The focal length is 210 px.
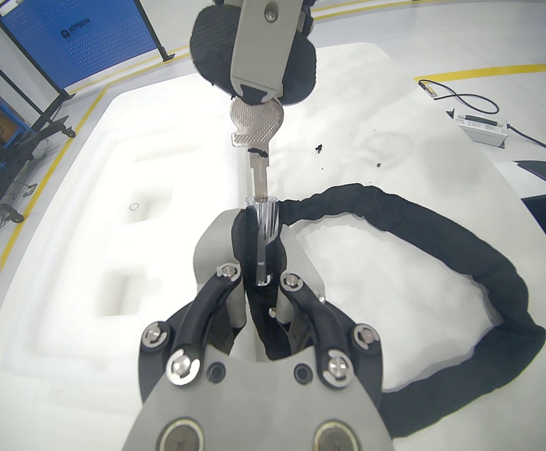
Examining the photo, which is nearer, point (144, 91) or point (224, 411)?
point (224, 411)

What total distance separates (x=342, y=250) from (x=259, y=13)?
6.74 inches

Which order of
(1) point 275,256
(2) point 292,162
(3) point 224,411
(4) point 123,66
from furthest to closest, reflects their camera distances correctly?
(4) point 123,66 → (2) point 292,162 → (1) point 275,256 → (3) point 224,411

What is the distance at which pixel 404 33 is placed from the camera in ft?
5.372

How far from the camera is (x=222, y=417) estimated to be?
0.050m

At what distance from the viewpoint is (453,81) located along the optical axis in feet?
3.919

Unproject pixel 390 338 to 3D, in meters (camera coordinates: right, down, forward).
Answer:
(0.097, 0.081, 0.147)

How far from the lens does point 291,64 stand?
93 millimetres

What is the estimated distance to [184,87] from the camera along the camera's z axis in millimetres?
415

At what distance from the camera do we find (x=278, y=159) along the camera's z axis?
0.867 ft

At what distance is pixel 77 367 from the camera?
0.134 m

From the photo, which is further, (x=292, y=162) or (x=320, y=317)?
(x=292, y=162)

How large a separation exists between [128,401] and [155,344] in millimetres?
142

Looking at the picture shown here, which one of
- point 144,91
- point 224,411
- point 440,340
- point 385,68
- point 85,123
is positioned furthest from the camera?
point 85,123

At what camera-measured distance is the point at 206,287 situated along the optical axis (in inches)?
3.01

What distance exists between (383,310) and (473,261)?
79 mm

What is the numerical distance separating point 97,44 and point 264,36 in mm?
3484

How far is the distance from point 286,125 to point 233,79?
0.242 metres

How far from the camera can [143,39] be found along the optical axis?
7.116 feet

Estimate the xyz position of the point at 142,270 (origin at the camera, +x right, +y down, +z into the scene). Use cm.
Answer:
(-10.3, 3.5, 17.5)

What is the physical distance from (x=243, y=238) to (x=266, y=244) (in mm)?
12

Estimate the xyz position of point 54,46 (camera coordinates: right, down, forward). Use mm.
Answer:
(-2416, -2142, 2040)

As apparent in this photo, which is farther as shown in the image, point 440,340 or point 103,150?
point 103,150
